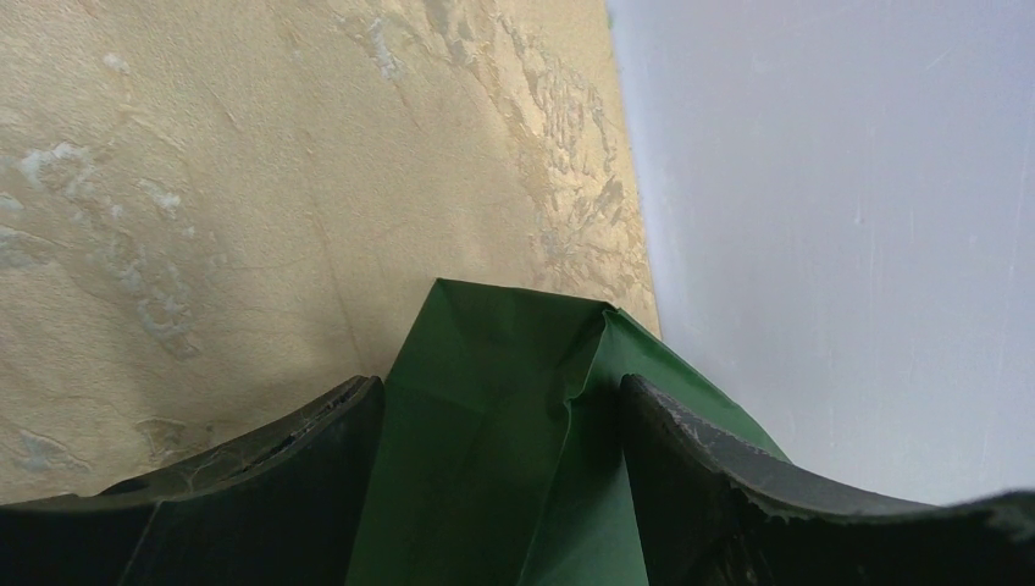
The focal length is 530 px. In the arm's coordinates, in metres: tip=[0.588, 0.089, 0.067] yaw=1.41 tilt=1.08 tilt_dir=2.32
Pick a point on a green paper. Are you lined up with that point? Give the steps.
Green paper: pixel (497, 507)
Where the gripper would land if lowered straight down: (498, 383)
Gap right in the picture ≈ -0.016 m
Gap up in the picture ≈ -0.026 m
Picture right, in the arm's axes = (cos(yaw), sin(yaw)) = (cos(1.41), sin(1.41)) = (0.160, 0.987)
Picture up, in the arm's axes = (-sin(yaw), cos(yaw)) = (-0.987, 0.160)
Move = gap right × picture right + gap up × picture up = -0.016 × (0.160, 0.987) + (-0.026) × (-0.987, 0.160) = (0.023, -0.020) m
Goal = tip + move = (0.588, 0.089) + (0.023, -0.020) = (0.611, 0.069) m
Length of the move = √(0.023² + (-0.020)²) = 0.030 m
Lined up (within 0.02 m)? 0.030 ≥ 0.02, so no
